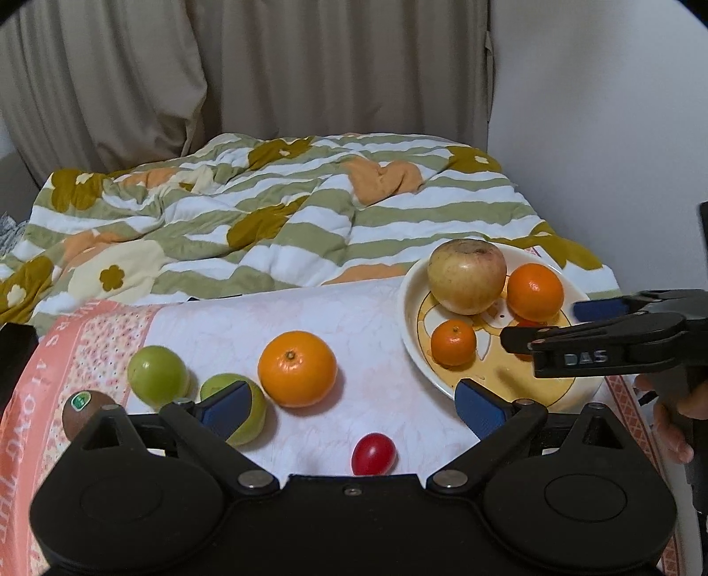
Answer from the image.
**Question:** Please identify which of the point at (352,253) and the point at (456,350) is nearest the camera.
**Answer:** the point at (456,350)

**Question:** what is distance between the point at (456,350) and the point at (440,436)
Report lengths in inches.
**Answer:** about 2.6 inches

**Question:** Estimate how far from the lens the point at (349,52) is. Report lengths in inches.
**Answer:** about 37.9 inches

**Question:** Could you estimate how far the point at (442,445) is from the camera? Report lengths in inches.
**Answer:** about 8.8 inches

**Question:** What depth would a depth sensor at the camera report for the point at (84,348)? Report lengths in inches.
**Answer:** about 11.2 inches

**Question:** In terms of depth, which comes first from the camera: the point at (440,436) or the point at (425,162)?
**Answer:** the point at (440,436)

